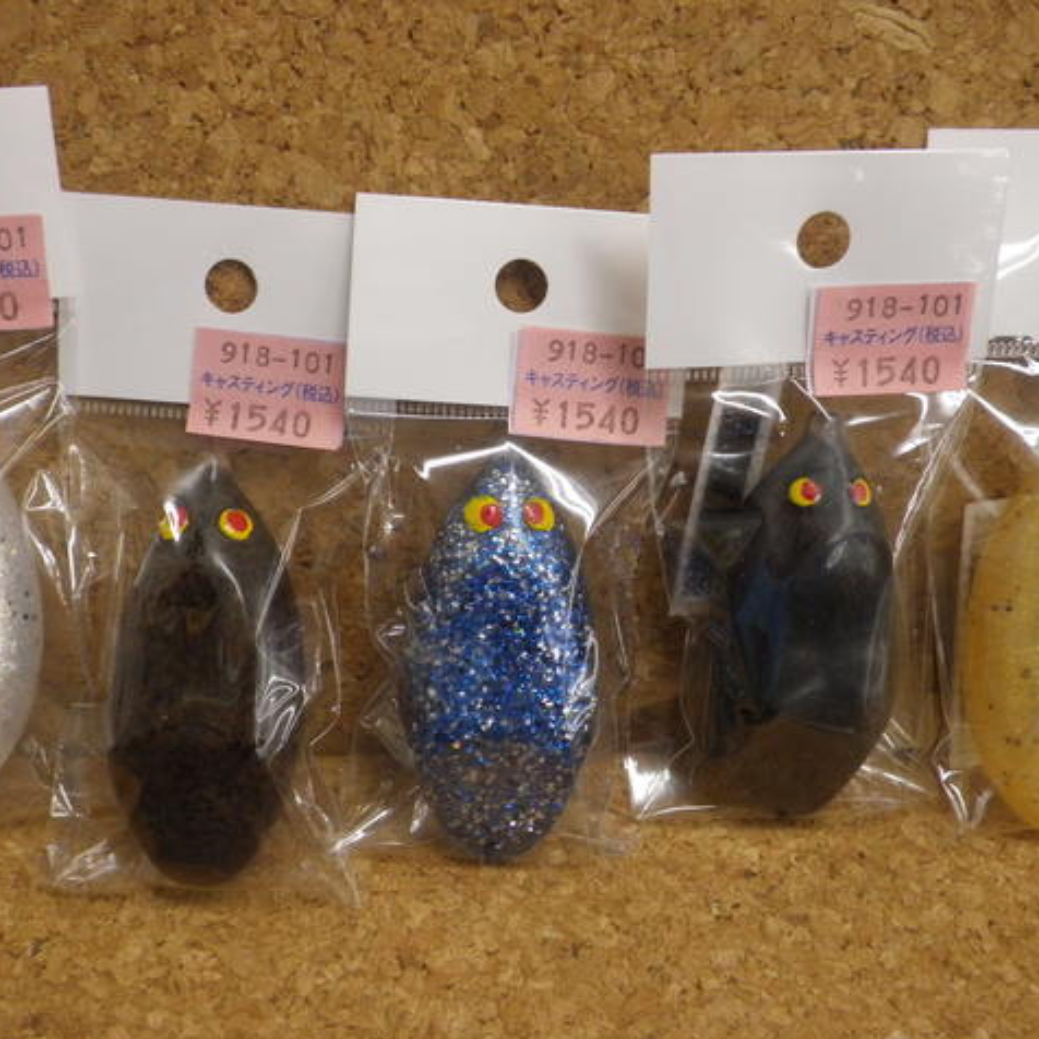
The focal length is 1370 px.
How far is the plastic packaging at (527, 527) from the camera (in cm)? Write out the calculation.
Edges: (506, 204), (506, 863)
Real span ≈ 9.8 cm
Span in the image = 863 - 204 = 659 px
Depth = focal length · real span / span in the image = 1370 · 9.8 / 659 = 20.4 cm
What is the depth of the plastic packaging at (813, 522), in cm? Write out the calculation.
Edges: (821, 153), (793, 819)
Real span ≈ 10.0 cm
Span in the image = √((821 - 793)² + (819 - 153)²) = 667 px
Depth = focal length · real span / span in the image = 1370 · 10.0 / 667 = 20.5 cm
